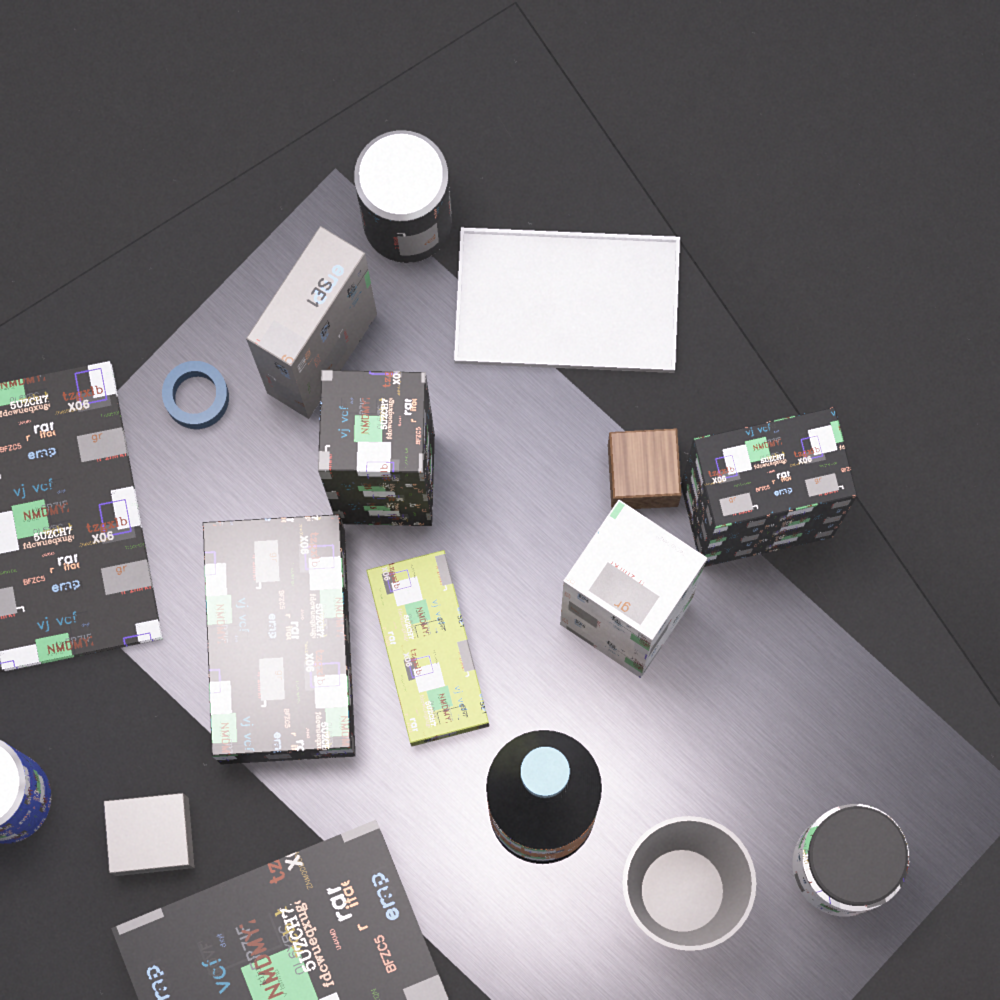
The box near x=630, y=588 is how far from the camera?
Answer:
I'd estimate 1.97m.
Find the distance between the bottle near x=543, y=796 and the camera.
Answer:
Approximately 1.86m.
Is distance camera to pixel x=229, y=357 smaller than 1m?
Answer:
No
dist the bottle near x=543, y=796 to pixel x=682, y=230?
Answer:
I'd say 1.11m.
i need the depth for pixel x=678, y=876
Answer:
Looks like 2.14m.
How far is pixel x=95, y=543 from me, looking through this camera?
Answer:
Somewhere near 2.18m.
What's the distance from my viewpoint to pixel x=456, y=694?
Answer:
I'd estimate 2.14m.
